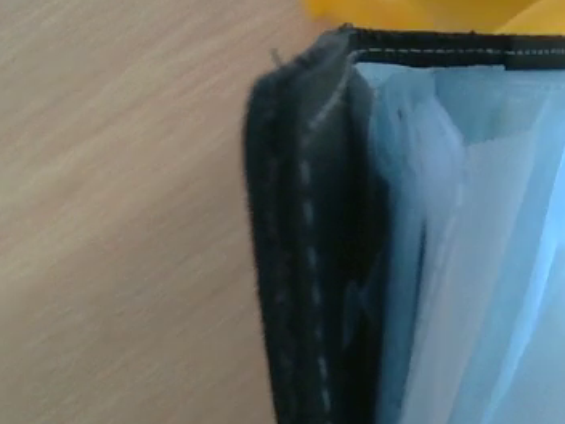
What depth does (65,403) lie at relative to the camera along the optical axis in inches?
12.18

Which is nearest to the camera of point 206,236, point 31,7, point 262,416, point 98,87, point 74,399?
point 262,416

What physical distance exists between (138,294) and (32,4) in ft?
0.92

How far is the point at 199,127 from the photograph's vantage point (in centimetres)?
38.2

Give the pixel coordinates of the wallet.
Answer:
(317, 286)

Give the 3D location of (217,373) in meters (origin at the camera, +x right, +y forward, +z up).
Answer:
(-0.030, 0.294, -0.075)

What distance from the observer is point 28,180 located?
15.66 inches

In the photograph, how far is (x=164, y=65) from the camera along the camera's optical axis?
16.50 inches

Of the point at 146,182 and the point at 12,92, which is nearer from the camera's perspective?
the point at 146,182

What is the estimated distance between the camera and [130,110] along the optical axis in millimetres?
405

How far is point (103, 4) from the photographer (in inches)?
18.61

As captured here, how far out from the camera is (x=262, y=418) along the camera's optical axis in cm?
27.7

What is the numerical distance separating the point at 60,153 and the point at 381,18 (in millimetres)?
215

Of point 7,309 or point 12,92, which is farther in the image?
point 12,92

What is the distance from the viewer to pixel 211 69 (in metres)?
0.41

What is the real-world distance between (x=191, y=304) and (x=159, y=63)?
0.583 ft

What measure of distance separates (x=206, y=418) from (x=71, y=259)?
0.415 ft

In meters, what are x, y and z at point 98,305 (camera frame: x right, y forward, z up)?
(-0.094, 0.334, -0.049)
